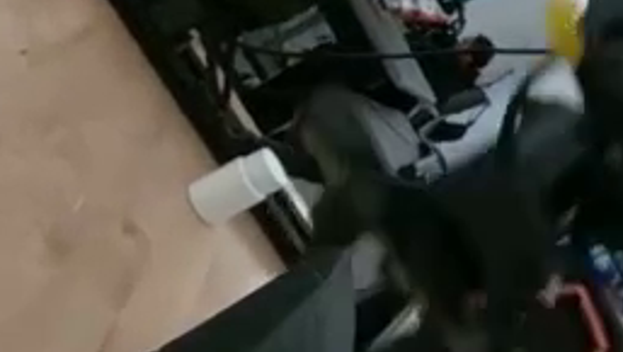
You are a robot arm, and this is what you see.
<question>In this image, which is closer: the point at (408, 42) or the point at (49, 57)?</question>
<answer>It's the point at (49, 57).</answer>
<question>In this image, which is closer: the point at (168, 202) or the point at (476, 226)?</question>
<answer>It's the point at (476, 226).</answer>
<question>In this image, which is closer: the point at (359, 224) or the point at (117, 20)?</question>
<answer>It's the point at (359, 224).</answer>
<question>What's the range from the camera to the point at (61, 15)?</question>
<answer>About 63.0 centimetres from the camera.</answer>
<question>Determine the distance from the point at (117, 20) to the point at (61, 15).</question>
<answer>About 10.3 centimetres, straight-line.</answer>
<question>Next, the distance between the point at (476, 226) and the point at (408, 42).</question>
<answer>Roughly 112.7 centimetres in a straight line.</answer>
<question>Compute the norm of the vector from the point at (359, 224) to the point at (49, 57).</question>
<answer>About 31.3 centimetres.</answer>
